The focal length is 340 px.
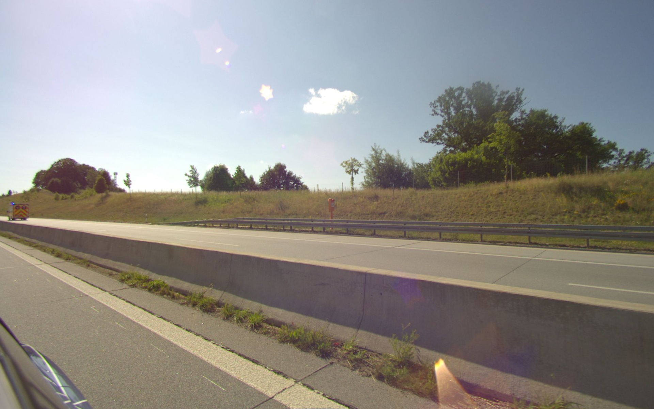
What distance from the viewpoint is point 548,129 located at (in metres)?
60.9

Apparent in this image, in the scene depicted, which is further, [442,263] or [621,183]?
[621,183]

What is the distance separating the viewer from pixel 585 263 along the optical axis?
31.1ft

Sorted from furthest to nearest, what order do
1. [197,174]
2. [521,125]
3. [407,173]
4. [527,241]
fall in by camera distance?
[521,125] → [407,173] → [197,174] → [527,241]

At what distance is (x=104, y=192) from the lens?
76279 mm

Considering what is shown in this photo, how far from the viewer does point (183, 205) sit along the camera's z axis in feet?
160

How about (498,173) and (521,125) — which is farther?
(521,125)

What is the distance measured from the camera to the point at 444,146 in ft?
206

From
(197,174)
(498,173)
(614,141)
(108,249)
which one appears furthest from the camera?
(614,141)

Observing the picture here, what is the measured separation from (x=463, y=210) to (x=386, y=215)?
5184 millimetres

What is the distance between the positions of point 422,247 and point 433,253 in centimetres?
152

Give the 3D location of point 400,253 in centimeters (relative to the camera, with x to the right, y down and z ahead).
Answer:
(275, 172, 1200)

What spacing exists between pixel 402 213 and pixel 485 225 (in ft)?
24.8

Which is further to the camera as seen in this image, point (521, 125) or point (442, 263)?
point (521, 125)

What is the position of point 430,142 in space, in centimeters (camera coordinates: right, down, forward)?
(2015, -1094, 6335)

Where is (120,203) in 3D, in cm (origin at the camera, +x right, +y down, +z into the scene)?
(-3838, 11, 6468)

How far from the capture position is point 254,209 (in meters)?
35.2

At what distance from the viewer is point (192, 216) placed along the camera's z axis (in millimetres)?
41560

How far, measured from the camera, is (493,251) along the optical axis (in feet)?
40.1

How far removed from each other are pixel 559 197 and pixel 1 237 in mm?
31547

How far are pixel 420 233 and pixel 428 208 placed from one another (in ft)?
9.87

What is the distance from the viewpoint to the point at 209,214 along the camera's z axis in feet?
129

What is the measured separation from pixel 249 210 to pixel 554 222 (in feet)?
87.9
